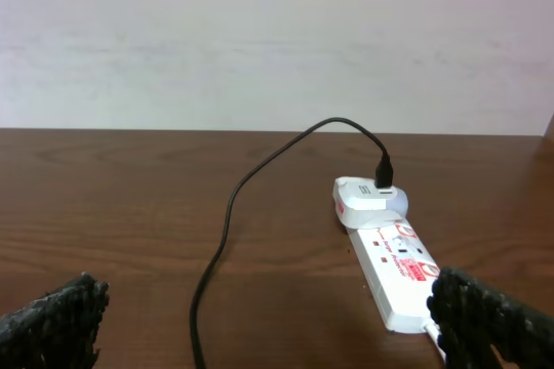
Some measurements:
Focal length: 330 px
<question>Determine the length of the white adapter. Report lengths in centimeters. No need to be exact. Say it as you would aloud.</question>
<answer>fifteen centimetres</answer>
